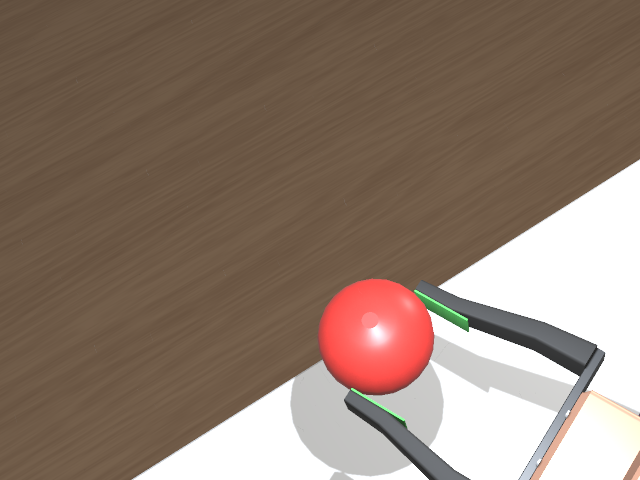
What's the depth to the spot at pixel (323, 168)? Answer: 2.17 metres
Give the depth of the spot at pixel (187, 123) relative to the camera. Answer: 2.21 metres
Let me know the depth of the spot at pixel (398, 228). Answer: 2.11 metres
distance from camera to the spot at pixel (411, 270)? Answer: 2.07 metres
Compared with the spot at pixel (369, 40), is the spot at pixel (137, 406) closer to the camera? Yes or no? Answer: yes
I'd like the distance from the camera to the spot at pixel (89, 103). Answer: 2.23 metres
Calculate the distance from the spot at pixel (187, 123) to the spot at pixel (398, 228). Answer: 0.41 metres
